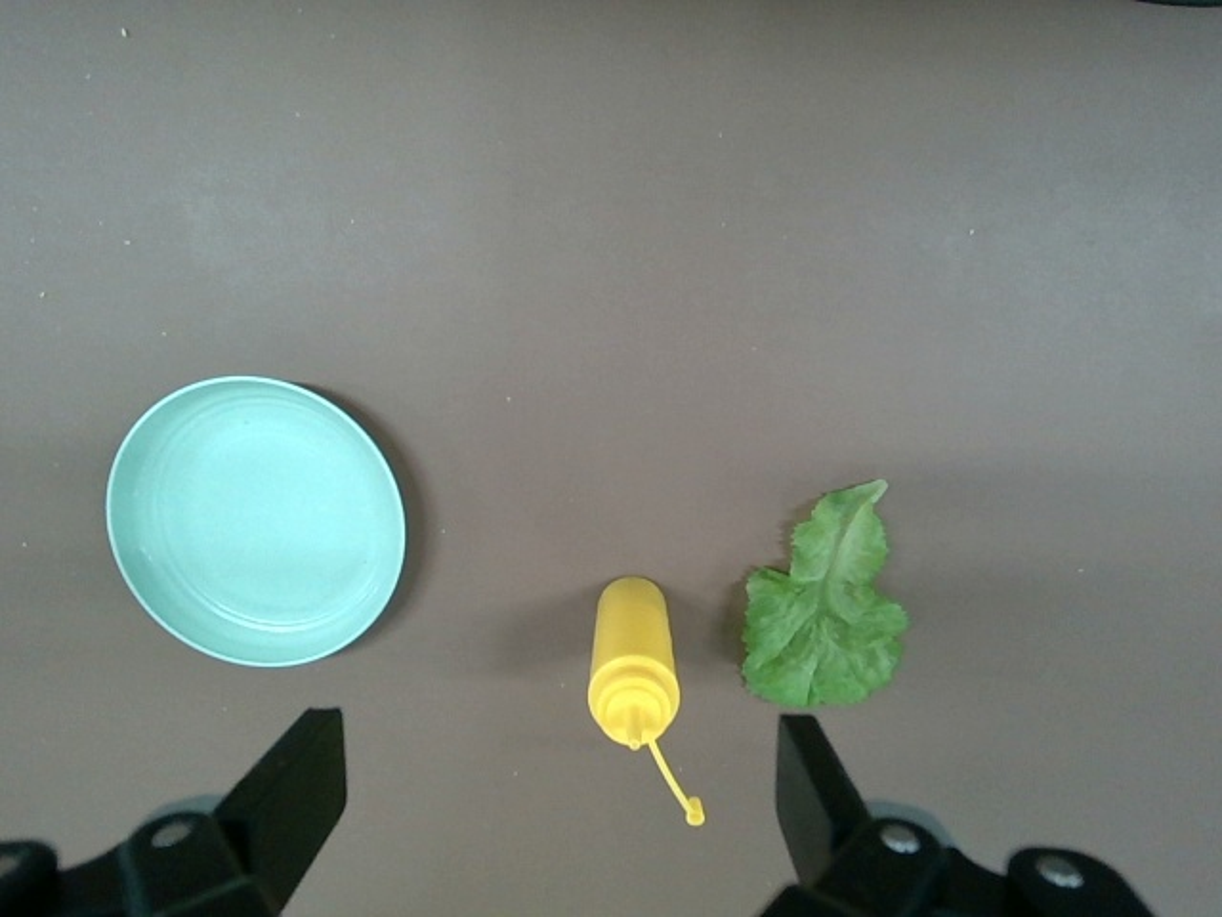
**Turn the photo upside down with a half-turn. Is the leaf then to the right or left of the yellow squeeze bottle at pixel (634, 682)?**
Left.

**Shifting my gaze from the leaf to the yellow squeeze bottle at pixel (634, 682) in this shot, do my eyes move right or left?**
Left.

